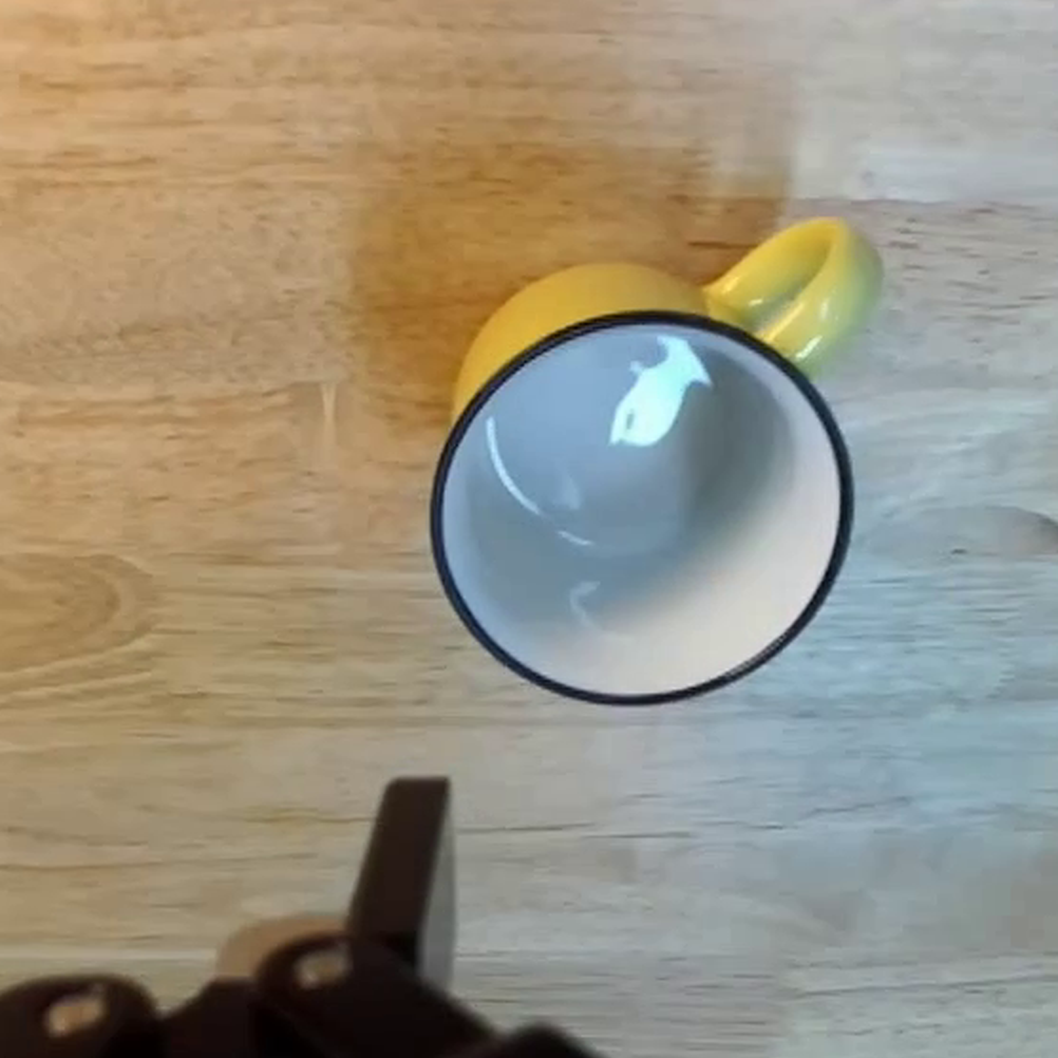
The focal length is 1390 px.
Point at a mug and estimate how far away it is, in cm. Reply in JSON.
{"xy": [646, 470], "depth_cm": 39.5}
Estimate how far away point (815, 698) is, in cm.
44.2
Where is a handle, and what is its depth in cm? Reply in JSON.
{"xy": [798, 293], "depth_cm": 32.8}
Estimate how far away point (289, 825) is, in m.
0.45
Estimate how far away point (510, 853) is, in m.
0.46
